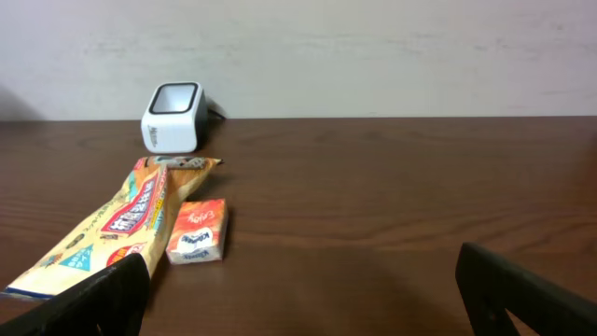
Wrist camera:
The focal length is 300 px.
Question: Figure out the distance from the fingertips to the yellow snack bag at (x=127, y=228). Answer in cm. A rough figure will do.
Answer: 27 cm

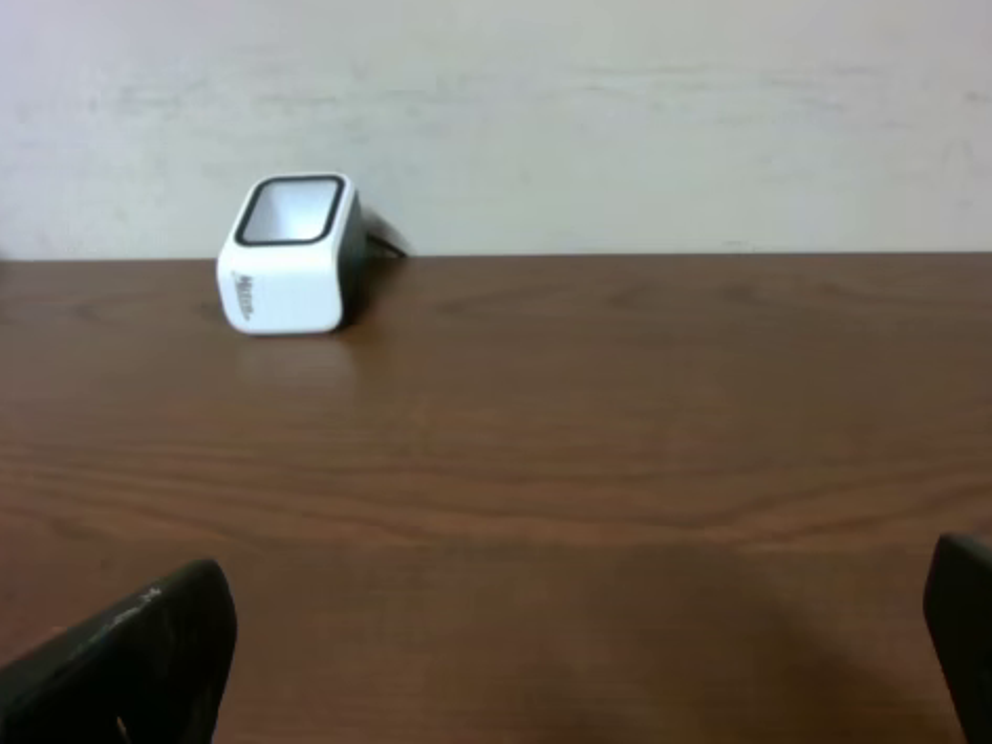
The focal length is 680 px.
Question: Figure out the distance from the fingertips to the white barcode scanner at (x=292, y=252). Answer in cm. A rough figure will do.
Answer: 44 cm

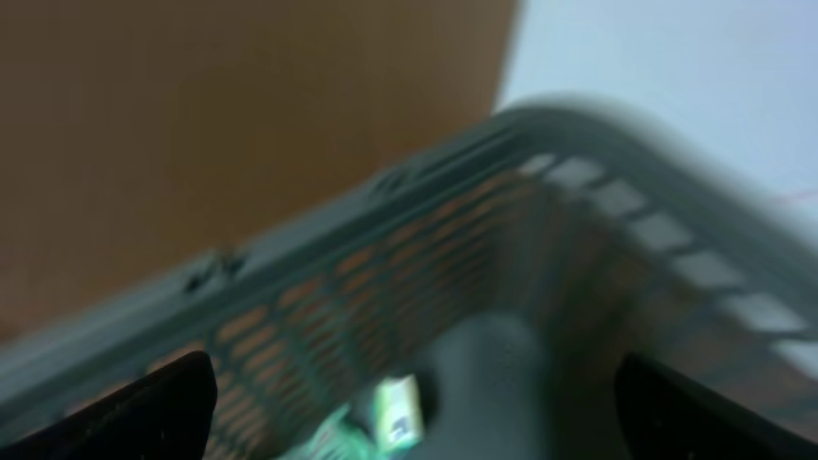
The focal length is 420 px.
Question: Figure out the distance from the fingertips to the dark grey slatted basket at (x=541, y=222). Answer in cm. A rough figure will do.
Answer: 27 cm

